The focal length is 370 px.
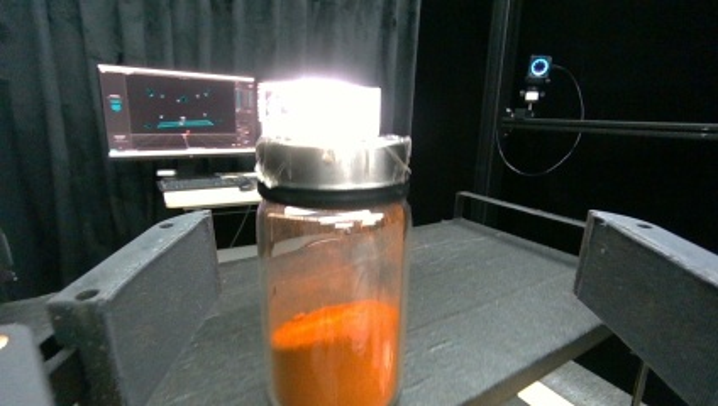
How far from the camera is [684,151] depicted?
915 millimetres

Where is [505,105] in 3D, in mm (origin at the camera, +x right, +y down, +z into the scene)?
(536, -360, 1344)

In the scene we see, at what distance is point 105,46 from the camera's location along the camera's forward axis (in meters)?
1.481

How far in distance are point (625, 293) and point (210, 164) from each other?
5.671 ft

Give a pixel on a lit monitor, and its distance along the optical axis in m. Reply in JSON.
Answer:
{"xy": [176, 109], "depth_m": 1.449}

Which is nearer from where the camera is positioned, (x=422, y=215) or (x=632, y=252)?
(x=632, y=252)

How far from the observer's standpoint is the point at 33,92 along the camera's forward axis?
1392mm

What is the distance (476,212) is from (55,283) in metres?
1.771

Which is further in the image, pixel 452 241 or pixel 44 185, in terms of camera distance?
pixel 44 185

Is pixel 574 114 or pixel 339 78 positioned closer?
pixel 574 114

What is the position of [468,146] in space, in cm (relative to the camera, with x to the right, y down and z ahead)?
(43.7, -23.1, 147.5)

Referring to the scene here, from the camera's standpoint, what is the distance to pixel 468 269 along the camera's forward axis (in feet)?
0.827

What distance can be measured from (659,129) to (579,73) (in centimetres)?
34.4

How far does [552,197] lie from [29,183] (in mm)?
1965

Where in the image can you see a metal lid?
(332,161)

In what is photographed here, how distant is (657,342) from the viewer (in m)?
0.072

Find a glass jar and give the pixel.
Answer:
[332, 279]

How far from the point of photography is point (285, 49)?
6.073 ft

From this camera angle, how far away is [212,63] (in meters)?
1.687

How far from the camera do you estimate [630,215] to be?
3.371ft
